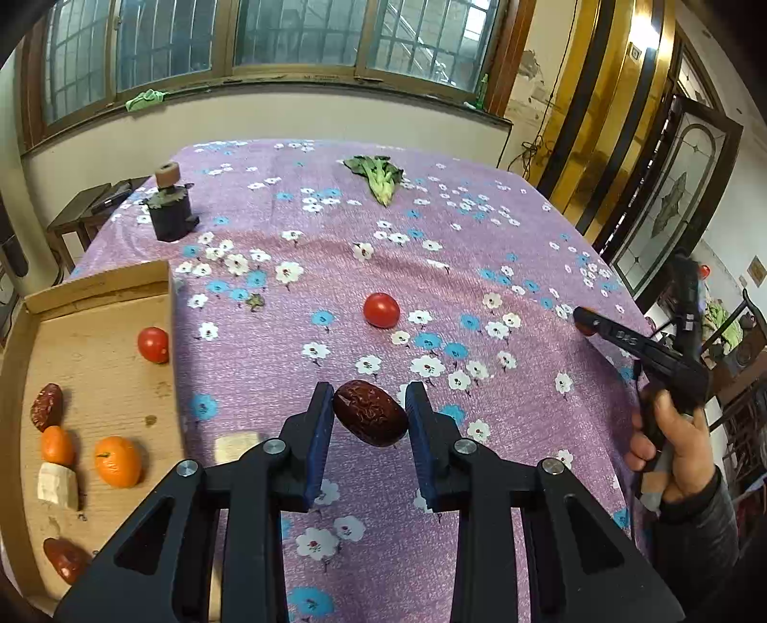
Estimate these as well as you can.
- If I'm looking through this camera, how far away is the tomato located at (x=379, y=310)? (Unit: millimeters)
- 252mm.
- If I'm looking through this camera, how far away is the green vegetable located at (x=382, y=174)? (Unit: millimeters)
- 453mm.
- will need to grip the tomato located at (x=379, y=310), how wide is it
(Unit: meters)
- 0.032m.
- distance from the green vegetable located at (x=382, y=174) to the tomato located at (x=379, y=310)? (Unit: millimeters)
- 305mm.
